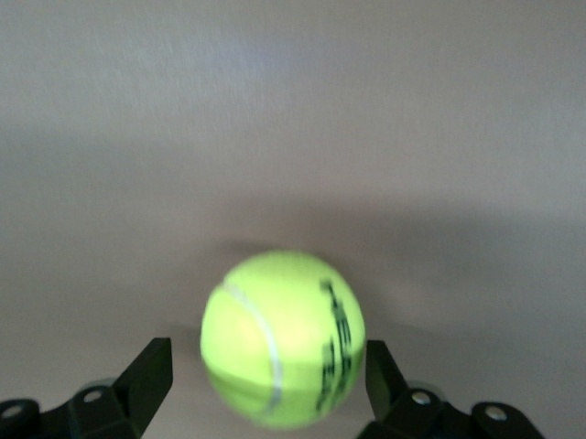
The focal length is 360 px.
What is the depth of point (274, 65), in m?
0.147
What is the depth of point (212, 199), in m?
0.157
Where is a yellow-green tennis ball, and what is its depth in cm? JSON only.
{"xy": [281, 345], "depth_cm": 12.1}
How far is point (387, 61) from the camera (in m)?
0.145
